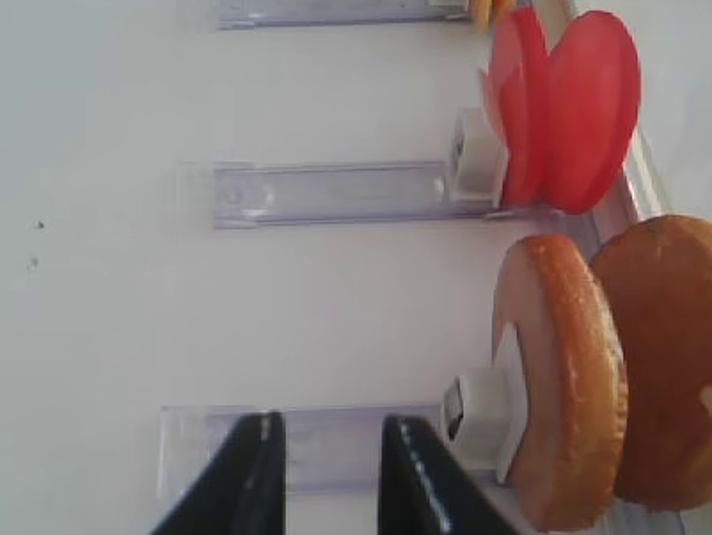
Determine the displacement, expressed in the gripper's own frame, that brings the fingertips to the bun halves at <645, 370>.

right: 4.1 in, then down: 2.8 in, then forward: 5.8 in

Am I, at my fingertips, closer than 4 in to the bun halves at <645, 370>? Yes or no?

no

